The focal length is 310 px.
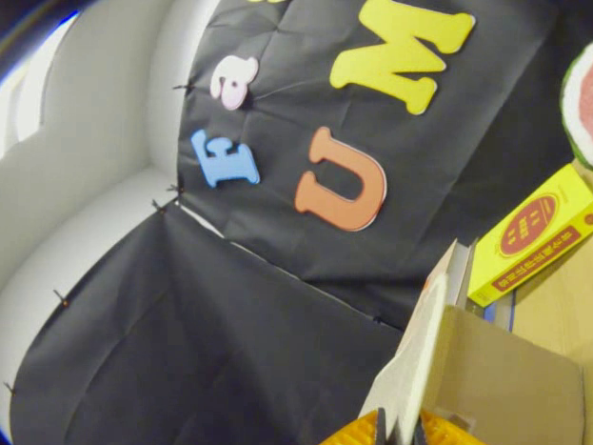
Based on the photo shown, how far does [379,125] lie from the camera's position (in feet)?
2.580

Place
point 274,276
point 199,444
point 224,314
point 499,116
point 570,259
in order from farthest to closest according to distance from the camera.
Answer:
1. point 274,276
2. point 224,314
3. point 199,444
4. point 499,116
5. point 570,259

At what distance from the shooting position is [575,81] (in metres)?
0.265

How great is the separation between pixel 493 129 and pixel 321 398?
102.8 centimetres

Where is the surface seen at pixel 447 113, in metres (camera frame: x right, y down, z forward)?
(0.344, -0.329, 0.658)

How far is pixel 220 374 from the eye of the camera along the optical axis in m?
0.892

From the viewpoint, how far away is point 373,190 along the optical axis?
891 millimetres

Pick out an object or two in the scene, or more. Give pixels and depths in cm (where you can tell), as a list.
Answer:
- cardboard storage box (515, 391)
- yellow carton (539, 232): 34.0 cm

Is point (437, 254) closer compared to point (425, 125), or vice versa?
point (425, 125)

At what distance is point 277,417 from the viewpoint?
0.783 metres

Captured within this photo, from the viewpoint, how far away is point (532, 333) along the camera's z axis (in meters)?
0.285

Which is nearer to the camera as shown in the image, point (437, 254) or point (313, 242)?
point (437, 254)

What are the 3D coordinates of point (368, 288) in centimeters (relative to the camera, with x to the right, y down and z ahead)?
(26.3, 27.8, 108.6)

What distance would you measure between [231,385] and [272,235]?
0.647 m

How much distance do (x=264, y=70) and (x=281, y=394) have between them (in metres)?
1.193

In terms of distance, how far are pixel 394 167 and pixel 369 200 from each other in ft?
0.492

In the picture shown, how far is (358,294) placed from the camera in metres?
1.124

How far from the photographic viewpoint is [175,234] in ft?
4.391
